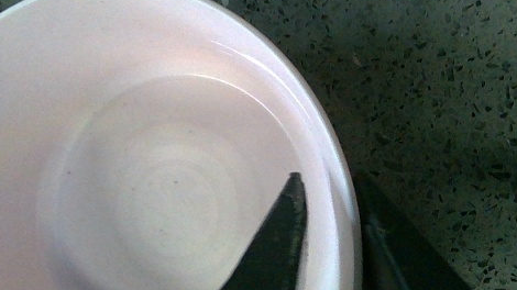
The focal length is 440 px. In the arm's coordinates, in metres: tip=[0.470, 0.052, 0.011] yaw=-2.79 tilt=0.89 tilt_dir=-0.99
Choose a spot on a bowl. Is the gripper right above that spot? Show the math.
Bowl: at (125, 129)
Spot straight below the gripper: (325, 183)
Gap right in the image ≈ -0.069 m
Gap up in the image ≈ 0.021 m
Image right, in the arm's axes = (cos(yaw), sin(yaw)) = (cos(-2.79), sin(-2.79)) = (-0.939, -0.344)
Image up, in the arm's axes = (-sin(yaw), cos(yaw)) = (0.344, -0.939)
Move = gap right × image right + gap up × image up = -0.069 × (-0.939, -0.344) + 0.021 × (0.344, -0.939) = (0.072, 0.004) m
Target = tip + move = (0.470, 0.052) + (0.072, 0.004) = (0.542, 0.056) m
Length of the move = √(0.072² + 0.004²) = 0.072 m
Lined up (within 0.02 m)? 0.072 ≥ 0.02, so no
